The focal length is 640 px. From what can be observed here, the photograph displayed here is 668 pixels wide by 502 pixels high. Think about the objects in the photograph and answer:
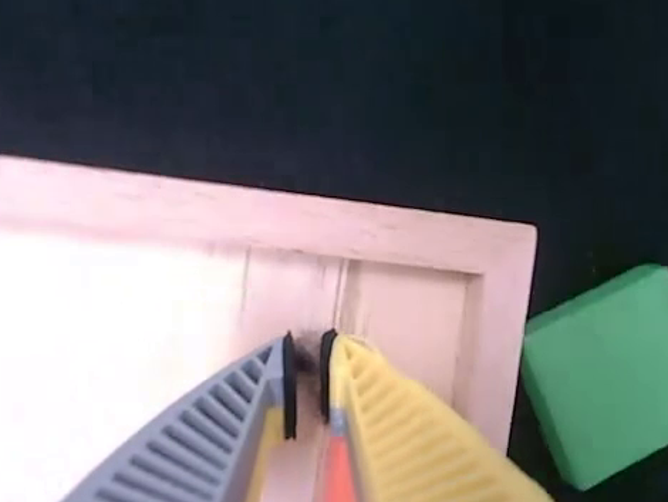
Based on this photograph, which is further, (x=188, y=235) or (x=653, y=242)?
(x=653, y=242)

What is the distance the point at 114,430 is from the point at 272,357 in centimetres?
3.2

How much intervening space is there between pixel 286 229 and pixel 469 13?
0.06 m

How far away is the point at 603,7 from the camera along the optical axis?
5.27 inches

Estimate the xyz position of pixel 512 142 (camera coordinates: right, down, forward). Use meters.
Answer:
(0.036, -0.022, 0.131)

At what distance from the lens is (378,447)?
0.328ft

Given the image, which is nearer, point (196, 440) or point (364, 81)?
point (196, 440)

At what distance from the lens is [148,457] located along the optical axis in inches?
3.69

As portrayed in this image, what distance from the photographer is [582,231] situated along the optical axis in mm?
136

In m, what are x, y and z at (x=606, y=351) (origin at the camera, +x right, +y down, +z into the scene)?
(0.054, 0.020, 0.129)

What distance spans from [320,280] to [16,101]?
62mm

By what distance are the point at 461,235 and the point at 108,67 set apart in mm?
71

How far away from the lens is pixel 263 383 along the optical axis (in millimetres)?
110

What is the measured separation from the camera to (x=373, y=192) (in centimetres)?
12.5

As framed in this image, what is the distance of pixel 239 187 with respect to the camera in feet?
0.39

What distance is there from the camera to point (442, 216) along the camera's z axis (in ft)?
0.41

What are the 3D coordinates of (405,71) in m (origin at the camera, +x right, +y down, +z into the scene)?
(0.014, -0.034, 0.125)

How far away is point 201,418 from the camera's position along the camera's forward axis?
0.332 feet

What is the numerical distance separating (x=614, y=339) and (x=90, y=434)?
0.336 ft

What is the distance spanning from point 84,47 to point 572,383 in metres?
0.11
